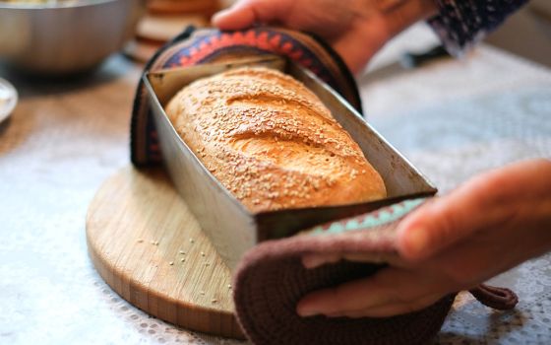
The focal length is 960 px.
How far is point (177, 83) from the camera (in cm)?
76.2
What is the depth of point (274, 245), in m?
0.549
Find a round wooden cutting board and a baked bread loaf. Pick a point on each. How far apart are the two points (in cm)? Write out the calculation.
Round wooden cutting board: at (159, 253), depth ~ 67.2 cm
Baked bread loaf: at (272, 142), depth ~ 65.5 cm
Difference across the image ~ 11.1 cm
Depth difference = 67.2 - 65.5 = 1.7 cm
Distance = sqrt(difference across the image**2 + depth difference**2) = sqrt(11.1**2 + 1.7**2) = 11.2 cm
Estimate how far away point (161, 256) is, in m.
0.668
